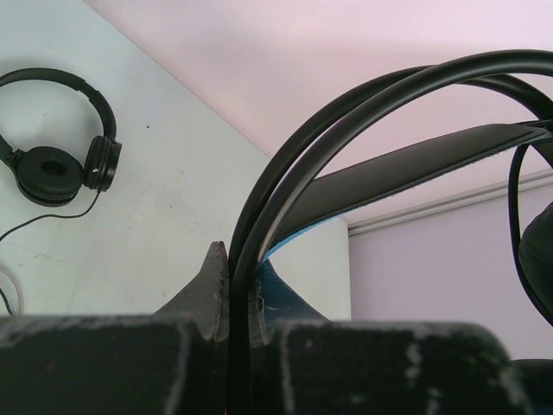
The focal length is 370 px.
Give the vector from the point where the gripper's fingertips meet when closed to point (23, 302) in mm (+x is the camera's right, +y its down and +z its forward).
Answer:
(-255, 83, 223)

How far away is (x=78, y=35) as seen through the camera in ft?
1.71

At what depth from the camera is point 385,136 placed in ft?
2.56

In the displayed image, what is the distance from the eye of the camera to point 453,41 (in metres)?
0.60

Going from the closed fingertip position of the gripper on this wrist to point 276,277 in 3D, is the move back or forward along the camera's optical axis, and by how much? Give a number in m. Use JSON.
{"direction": "back", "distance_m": 0.041}

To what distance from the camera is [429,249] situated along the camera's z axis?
37.72 inches

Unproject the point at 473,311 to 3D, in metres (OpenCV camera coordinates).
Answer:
(0.425, 0.226, 0.836)

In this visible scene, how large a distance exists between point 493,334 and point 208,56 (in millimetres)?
784

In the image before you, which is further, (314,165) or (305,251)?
(305,251)

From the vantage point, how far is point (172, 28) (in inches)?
23.30

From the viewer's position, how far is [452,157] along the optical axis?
4.83 inches

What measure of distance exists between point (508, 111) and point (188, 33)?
1.932 ft

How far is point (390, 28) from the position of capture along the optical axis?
1.907ft

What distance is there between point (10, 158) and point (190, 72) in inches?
14.29

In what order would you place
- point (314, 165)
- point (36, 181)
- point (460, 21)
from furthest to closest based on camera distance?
point (460, 21), point (36, 181), point (314, 165)

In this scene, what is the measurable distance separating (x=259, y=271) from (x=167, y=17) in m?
0.59

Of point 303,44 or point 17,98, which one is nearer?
point 17,98

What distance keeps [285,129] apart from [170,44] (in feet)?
0.91

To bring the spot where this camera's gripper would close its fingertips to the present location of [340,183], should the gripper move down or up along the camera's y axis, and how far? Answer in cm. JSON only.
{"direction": "up", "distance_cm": 2.6}

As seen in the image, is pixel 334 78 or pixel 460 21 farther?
pixel 334 78

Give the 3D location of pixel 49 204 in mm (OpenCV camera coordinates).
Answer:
(-258, -3, 401)

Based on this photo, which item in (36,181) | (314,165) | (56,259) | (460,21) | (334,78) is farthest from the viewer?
(334,78)

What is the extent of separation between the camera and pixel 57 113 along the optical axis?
0.46 m

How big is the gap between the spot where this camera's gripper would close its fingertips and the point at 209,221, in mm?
499

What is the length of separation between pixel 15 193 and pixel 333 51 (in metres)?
0.51

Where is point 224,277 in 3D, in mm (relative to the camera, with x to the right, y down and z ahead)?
(-15, 20, 106)

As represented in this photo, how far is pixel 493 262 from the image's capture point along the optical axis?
855mm
